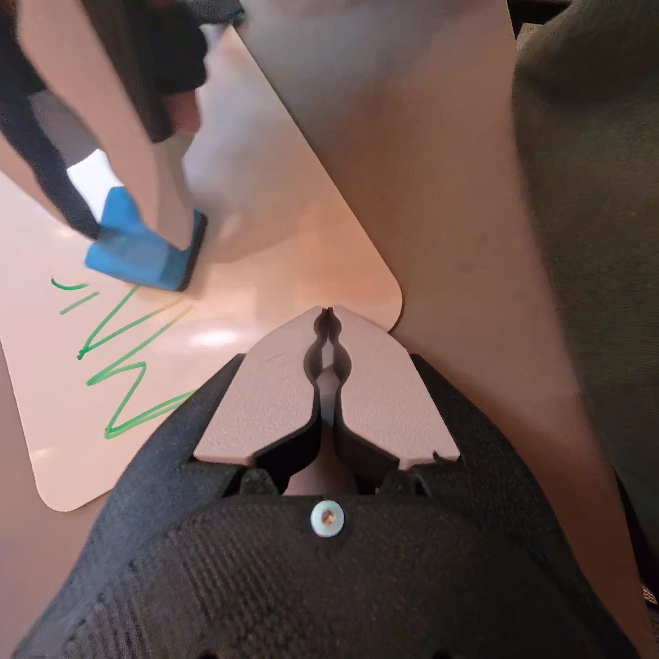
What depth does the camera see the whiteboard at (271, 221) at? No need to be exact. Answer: 16 centimetres
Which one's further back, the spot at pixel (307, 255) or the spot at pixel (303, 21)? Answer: the spot at pixel (303, 21)
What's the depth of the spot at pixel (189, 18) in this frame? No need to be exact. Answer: 11 centimetres
